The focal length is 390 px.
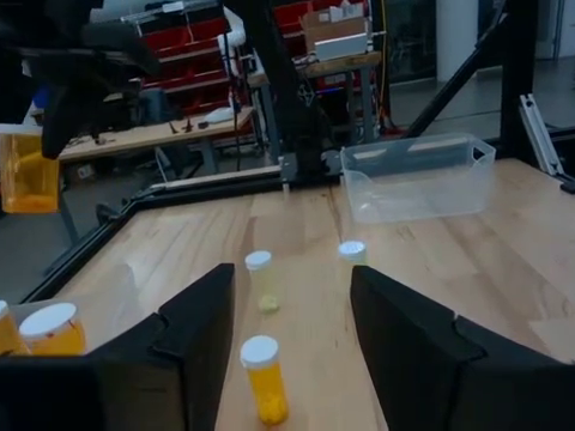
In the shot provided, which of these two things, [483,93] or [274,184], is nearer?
[274,184]

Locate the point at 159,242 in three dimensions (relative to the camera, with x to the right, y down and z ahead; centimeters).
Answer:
(-20.7, 4.4, 61.6)

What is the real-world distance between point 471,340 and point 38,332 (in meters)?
0.34

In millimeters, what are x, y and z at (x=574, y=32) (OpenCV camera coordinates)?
(3556, -2271, 5007)

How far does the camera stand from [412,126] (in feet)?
2.43

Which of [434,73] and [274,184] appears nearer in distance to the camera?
[274,184]

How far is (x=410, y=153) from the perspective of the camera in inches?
27.29

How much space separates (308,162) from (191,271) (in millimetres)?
342

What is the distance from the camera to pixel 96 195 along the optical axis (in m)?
3.68

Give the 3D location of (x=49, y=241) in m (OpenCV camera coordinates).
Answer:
(-2.006, 0.216, 3.138)

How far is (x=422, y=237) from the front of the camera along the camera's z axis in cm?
50.2

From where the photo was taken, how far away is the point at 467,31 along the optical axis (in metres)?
4.76

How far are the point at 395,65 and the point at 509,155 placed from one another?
4.79 m

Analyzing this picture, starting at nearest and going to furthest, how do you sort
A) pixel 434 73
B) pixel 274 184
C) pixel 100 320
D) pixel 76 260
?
pixel 100 320 → pixel 76 260 → pixel 274 184 → pixel 434 73

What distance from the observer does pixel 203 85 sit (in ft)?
11.34

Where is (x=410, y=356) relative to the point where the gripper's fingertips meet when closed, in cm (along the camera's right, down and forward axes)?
(2.0, 0.7, -3.4)

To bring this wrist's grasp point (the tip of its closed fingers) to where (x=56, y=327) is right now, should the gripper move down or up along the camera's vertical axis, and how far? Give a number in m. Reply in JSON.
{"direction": "down", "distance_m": 0.072}

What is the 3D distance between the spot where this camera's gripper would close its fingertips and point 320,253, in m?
0.40

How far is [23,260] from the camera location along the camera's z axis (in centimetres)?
288.0

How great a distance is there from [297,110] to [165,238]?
1.028 feet

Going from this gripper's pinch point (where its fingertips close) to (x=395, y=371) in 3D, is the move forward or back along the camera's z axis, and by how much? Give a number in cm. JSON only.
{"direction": "back", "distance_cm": 2.8}

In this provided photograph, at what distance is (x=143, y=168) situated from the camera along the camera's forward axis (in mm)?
3783

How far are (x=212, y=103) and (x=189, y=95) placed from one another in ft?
0.73

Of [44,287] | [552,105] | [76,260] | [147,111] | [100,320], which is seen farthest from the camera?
[552,105]

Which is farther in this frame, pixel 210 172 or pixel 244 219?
pixel 210 172

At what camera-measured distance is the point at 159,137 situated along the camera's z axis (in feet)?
7.48

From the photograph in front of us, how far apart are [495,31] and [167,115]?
10.292ft
